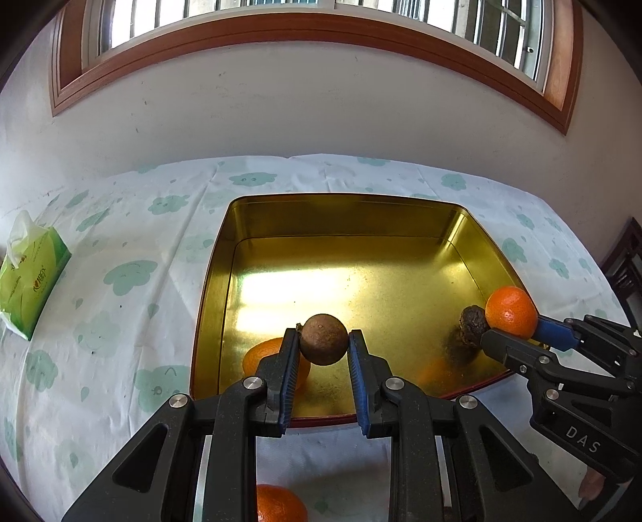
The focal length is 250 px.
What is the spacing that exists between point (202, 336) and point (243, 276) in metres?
0.090

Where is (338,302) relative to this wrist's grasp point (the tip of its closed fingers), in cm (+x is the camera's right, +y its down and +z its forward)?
(1.3, -1.0, 6.4)

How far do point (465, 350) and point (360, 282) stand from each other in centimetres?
10.8

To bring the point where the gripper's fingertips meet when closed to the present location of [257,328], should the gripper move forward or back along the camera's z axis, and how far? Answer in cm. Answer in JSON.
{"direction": "forward", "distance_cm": 4.2}

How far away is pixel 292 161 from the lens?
0.361 meters

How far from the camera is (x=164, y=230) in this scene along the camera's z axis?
23.7cm

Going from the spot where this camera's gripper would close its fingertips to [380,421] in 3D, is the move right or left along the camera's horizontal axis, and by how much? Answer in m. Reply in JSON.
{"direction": "right", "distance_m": 0.017}

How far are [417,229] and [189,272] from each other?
0.764 feet

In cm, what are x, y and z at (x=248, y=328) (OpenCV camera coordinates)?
(-5.4, 4.1, 17.1)

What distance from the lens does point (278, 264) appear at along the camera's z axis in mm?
216

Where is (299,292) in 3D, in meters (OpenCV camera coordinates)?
(-0.018, 0.017, 0.198)

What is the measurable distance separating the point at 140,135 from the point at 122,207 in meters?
0.297

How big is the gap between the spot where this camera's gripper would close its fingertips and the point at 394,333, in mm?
74

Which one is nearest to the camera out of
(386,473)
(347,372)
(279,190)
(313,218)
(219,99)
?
(386,473)

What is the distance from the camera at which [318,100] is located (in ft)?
1.360

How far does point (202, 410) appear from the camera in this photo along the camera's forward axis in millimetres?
64

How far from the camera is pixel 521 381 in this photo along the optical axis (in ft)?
0.482

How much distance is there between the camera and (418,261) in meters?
0.234

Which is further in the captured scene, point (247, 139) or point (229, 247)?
point (247, 139)

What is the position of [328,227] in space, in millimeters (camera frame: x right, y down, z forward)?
(5, -43, 237)

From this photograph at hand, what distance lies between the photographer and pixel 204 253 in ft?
0.720

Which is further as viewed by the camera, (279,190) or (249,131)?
(249,131)

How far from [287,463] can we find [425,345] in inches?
5.12

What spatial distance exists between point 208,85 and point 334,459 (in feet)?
1.975

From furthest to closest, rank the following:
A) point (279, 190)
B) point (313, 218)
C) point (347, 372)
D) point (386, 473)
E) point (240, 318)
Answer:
1. point (279, 190)
2. point (313, 218)
3. point (240, 318)
4. point (347, 372)
5. point (386, 473)

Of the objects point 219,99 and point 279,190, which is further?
point 219,99

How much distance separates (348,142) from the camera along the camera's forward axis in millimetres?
487
